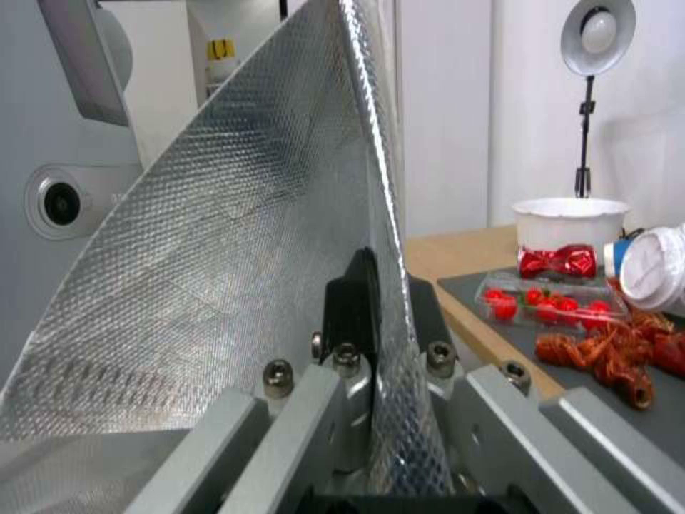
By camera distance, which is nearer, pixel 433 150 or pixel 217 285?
pixel 217 285

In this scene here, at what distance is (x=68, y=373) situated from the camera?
0.494ft

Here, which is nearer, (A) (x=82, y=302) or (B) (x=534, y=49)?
(A) (x=82, y=302)

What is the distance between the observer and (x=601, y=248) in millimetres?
671

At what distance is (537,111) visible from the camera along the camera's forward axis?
119.2 centimetres

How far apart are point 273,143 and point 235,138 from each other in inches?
0.67

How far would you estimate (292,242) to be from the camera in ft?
0.590

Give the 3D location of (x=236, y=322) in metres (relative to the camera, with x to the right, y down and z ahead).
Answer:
(-0.057, 0.025, 0.181)

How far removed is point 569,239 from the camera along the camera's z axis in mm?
678

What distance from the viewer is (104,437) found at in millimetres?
158

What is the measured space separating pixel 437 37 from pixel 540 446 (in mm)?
1454

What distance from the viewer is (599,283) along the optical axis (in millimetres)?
595

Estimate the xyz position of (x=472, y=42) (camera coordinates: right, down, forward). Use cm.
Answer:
(50.2, -63.8, 134.8)

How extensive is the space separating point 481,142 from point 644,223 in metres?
0.660

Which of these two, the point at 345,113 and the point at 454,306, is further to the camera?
the point at 454,306

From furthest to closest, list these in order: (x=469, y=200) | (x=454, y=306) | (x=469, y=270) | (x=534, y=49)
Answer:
(x=469, y=200) > (x=534, y=49) > (x=469, y=270) > (x=454, y=306)

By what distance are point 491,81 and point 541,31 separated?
268mm

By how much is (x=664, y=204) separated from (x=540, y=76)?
521 mm

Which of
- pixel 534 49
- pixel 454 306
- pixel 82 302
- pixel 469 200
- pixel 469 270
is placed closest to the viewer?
pixel 82 302

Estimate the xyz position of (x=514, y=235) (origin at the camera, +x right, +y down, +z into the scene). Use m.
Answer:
(0.477, -0.049, 0.971)

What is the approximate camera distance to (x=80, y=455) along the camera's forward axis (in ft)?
0.504

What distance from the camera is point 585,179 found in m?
0.874
